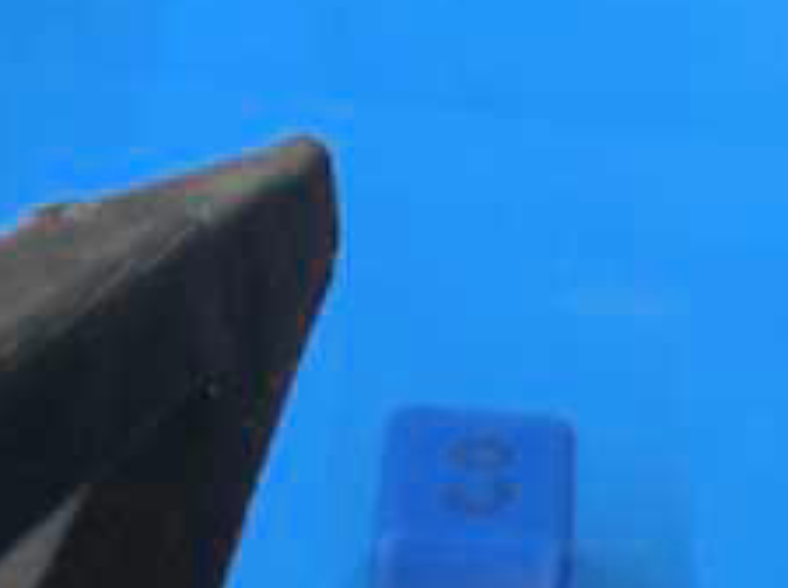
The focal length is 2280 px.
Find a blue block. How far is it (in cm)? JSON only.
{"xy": [478, 488], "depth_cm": 43.8}
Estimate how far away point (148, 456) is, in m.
0.131
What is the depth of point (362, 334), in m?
0.514
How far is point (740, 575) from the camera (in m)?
0.479
